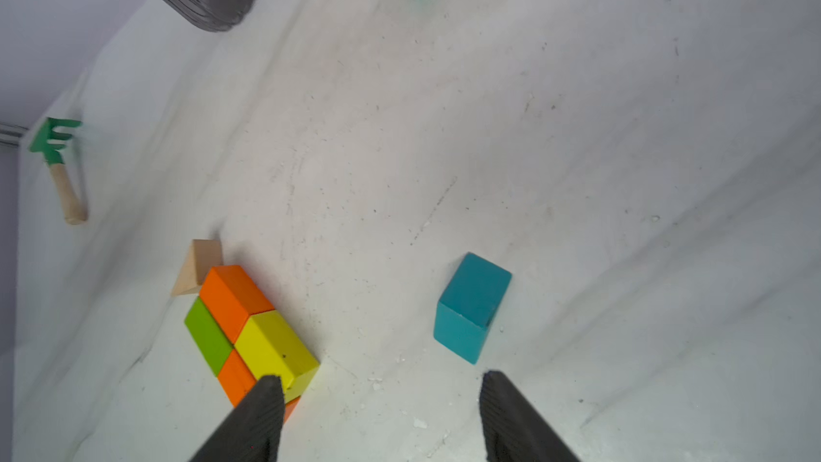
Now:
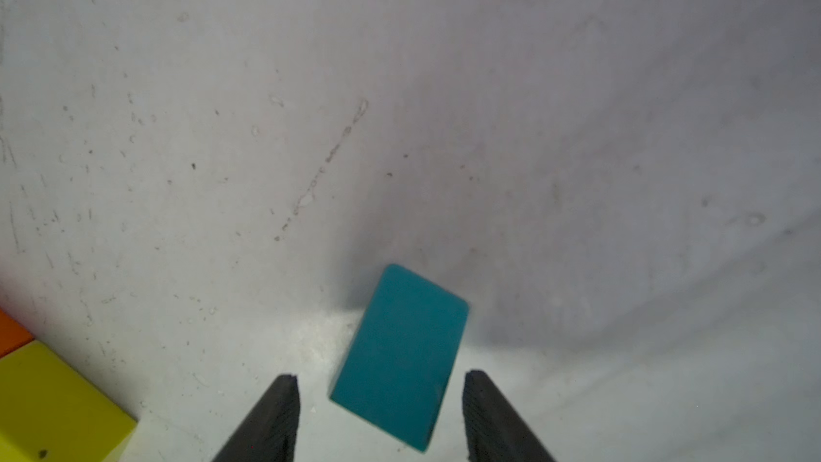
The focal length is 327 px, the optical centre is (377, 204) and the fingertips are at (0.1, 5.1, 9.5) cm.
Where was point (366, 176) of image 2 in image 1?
[456, 210]
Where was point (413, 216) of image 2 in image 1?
[479, 227]
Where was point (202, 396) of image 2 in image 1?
[360, 344]
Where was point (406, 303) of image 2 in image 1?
[476, 274]
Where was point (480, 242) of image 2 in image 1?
[514, 240]
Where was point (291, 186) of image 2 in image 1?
[420, 217]
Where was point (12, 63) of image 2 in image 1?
[303, 172]
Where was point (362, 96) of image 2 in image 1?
[454, 175]
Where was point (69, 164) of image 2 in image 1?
[317, 214]
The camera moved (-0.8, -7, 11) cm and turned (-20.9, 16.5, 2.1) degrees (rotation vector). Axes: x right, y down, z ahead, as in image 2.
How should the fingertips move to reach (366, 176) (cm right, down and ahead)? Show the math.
Same point in image 1: (456, 210)
Lens distortion: small
With the camera's turn undone = (456, 210) rotated by (20.9, -16.5, -2.1) degrees = (359, 85)
Shift in y = 85 − 176 = -91 px
Pixels from centre = 85 − 204 = -119 px
Depth = (focal length × move down − pixels from centre × move ahead) ÷ shift = (327 × (-7) − (-119) × 11) ÷ (-91) = (-2289 − (-1309)) ÷ (-91) = -980 ÷ (-91) = 10.8 cm
Right of the camera = (x − centre x) × depth ÷ focal length = (366 − 377) × 10.8 ÷ 327 = -0.4 cm
Down from the camera = (y − centre y) × depth ÷ focal length = (176 − 204) × 10.8 ÷ 327 = -0.9 cm
From the fingertips = (right, down, depth) − fingertips = (-0.4, -0.9, 10.8) − (0.1, 5.1, 9.5) = (-0.5, -6.0, 1.3) cm
Between the fingers? no
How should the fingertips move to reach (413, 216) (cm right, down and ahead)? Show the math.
Same point in image 1: (479, 227)
Lens distortion: small
With the camera's turn undone = (479, 227) rotated by (20.9, -16.5, -2.1) degrees = (381, 104)
Shift in y = 104 − 216 = -112 px
Pixels from centre = 104 − 204 = -100 px
Depth = (focal length × move down − pixels from centre × move ahead) ÷ shift = (327 × (-7) − (-100) × 11) ÷ (-112) = (-2289 − (-1100)) ÷ (-112) = -1189 ÷ (-112) = 10.6 cm
Right of the camera = (x − centre x) × depth ÷ focal length = (413 − 377) × 10.6 ÷ 327 = 1.2 cm
Down from the camera = (y − centre y) × depth ÷ focal length = (216 − 204) × 10.6 ÷ 327 = 0.4 cm
From the fingertips = (right, down, depth) − fingertips = (1.2, 0.4, 10.6) − (0.1, 5.1, 9.5) = (1.1, -4.7, 1.1) cm
Between the fingers? no
